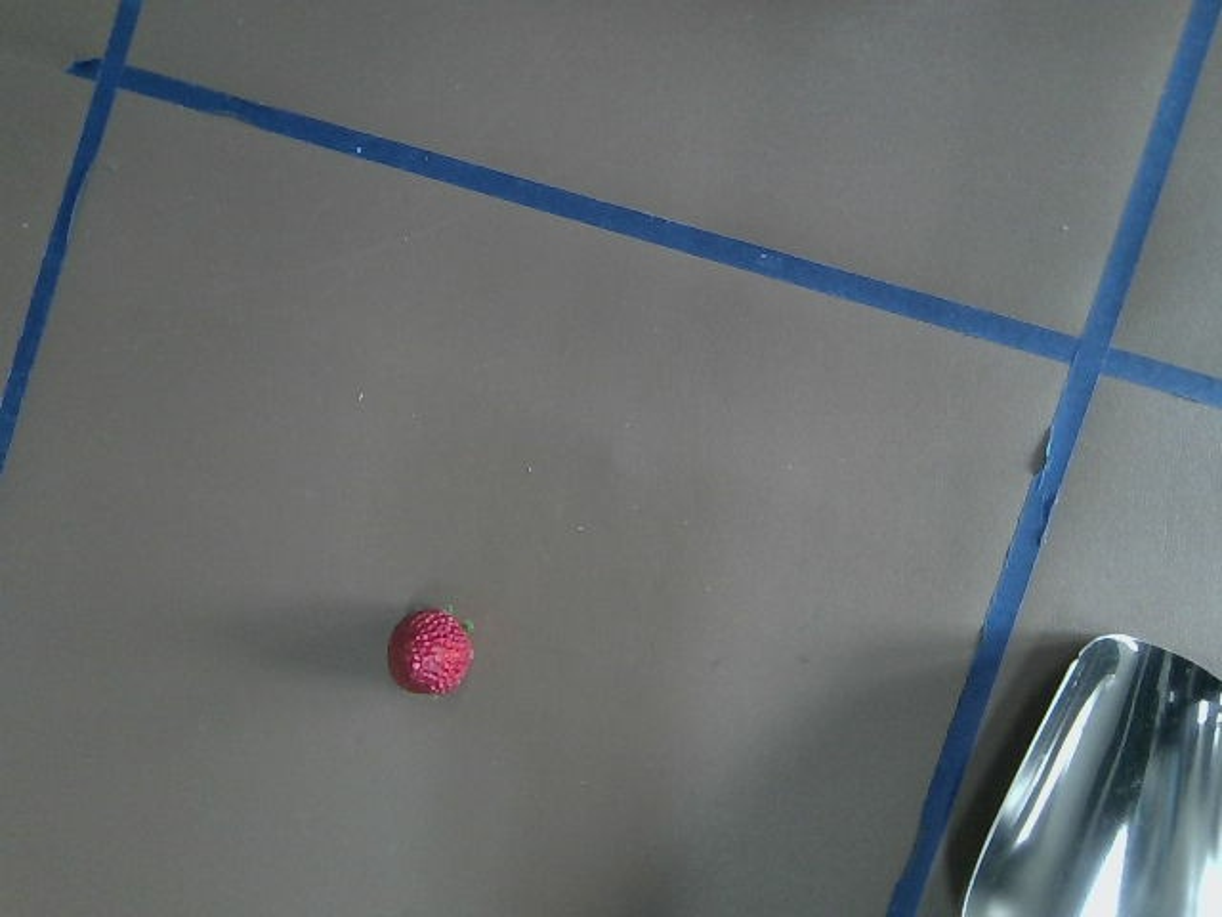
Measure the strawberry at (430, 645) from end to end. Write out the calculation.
True size ~ 3.0 cm
Opposite edges: (430, 608), (430, 692)
Size in the image = 692 - 608 = 84 px
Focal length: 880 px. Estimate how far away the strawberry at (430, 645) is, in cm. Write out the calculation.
Distance = focal length * true size / size in the image = 880 * 3.0 / 84 = 31.4 cm
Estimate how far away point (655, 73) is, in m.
0.33
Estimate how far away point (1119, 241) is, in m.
0.32
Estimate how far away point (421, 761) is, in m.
0.35
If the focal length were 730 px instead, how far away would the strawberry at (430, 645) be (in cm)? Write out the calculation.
Distance = focal length * true size / size in the image = 730 * 3.0 / 84 = 26.1 cm
